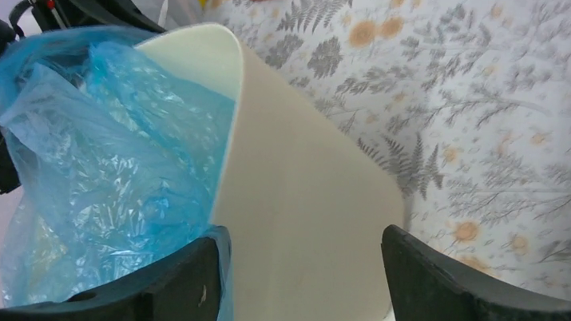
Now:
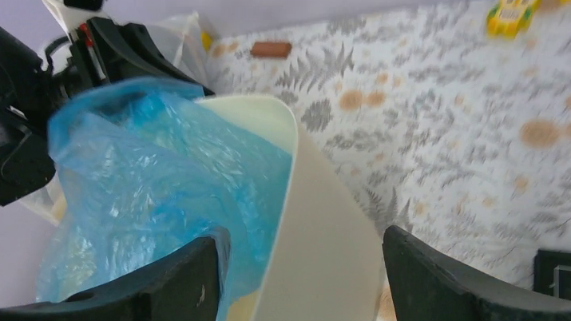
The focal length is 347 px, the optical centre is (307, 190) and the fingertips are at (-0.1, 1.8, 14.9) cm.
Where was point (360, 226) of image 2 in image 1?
[375, 183]
